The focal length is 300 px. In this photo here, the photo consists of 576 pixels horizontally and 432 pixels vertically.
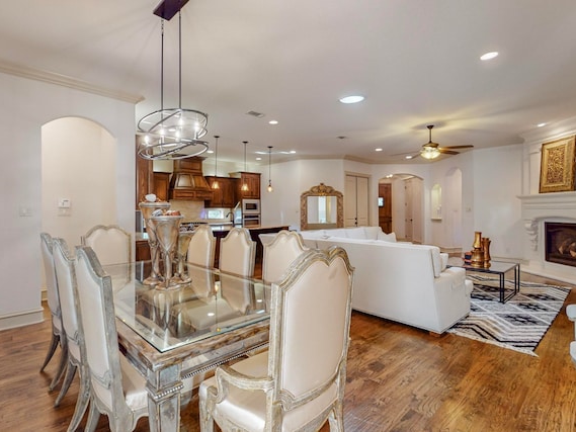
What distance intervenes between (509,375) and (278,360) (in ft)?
7.15

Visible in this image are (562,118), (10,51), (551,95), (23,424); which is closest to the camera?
(23,424)

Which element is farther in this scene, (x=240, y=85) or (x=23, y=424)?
(x=240, y=85)

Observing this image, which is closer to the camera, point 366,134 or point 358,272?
point 358,272

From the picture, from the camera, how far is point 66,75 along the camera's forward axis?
10.5 ft

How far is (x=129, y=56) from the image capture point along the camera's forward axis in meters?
2.76

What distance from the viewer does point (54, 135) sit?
417 centimetres

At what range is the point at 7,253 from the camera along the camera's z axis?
3.08 metres

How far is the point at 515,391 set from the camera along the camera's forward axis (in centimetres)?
208

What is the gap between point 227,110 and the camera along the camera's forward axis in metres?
4.28

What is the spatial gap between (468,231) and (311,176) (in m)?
4.05

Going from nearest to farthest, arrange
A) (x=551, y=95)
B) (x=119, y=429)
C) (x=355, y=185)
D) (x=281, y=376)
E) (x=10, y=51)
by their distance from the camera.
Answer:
(x=281, y=376)
(x=119, y=429)
(x=10, y=51)
(x=551, y=95)
(x=355, y=185)

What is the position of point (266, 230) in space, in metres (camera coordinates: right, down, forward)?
(-0.49, 0.33, 7.08)

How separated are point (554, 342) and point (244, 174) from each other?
7156 millimetres

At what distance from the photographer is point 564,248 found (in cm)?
541

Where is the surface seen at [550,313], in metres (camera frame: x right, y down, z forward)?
(3.06, 1.14, 3.57)

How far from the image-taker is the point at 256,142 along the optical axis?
6.32 meters

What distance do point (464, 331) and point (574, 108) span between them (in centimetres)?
374

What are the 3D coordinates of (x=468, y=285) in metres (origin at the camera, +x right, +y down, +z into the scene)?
(2.01, 0.78, 3.40)

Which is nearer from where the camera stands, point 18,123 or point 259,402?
point 259,402

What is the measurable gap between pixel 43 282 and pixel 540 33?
6.09 metres

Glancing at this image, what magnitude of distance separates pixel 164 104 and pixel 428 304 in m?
3.94

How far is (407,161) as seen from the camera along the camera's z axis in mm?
8701
